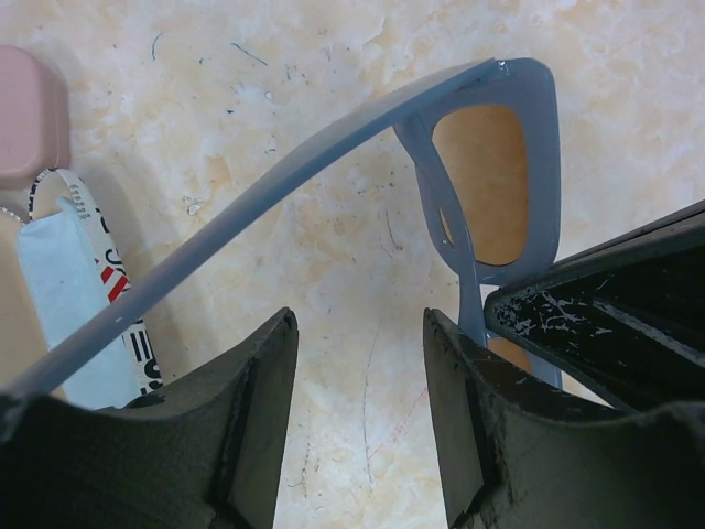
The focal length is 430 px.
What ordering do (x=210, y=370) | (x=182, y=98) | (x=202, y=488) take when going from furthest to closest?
(x=182, y=98)
(x=210, y=370)
(x=202, y=488)

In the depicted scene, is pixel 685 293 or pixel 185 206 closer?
pixel 685 293

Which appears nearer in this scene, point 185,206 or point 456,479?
point 456,479

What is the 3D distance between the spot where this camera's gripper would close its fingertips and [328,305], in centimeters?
11.7

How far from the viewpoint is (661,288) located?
10.1 cm

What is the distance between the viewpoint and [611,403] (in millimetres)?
112

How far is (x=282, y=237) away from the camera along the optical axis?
10.33 inches

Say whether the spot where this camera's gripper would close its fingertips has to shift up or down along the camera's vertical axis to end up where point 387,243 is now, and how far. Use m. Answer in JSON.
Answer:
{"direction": "up", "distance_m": 0.033}

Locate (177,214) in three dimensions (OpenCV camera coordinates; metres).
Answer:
(-0.107, -0.030, 0.253)

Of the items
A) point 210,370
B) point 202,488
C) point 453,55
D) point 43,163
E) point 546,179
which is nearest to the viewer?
point 202,488

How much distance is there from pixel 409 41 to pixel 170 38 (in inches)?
5.91

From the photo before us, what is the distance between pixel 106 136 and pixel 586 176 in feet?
1.021

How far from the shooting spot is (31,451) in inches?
1.41

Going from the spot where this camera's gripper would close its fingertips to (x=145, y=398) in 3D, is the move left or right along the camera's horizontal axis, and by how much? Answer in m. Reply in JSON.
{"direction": "left", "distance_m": 0.039}

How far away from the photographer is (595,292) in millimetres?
112

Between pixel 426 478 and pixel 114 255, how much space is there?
221 mm

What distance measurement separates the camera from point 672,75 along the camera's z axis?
0.314 metres

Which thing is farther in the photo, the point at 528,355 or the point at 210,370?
the point at 528,355

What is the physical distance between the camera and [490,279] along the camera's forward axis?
13.7cm

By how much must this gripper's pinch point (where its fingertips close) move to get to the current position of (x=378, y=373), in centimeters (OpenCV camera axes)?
(1.2, 4.8, 11.8)

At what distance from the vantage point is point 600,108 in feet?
0.994

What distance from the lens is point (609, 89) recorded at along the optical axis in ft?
1.001

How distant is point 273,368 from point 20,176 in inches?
7.85

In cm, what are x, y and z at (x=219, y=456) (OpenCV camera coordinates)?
(-2.3, 3.2, 7.1)

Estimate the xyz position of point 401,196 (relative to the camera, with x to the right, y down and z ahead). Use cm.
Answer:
(2.8, -4.4, 27.6)

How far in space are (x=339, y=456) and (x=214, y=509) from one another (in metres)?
0.203

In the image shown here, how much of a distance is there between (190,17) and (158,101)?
5.7 cm
